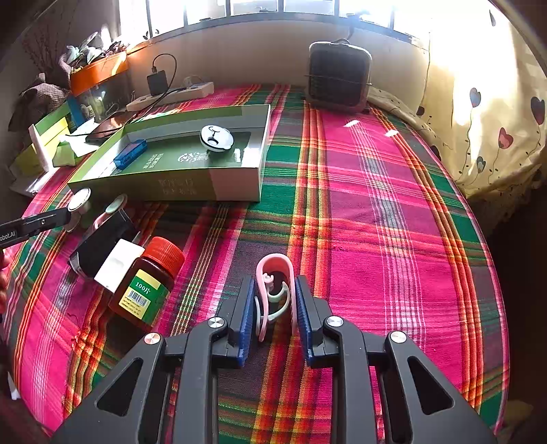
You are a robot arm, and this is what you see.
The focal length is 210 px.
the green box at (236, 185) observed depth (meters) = 0.163
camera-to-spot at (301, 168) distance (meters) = 0.208
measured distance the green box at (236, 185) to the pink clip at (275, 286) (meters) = 0.084
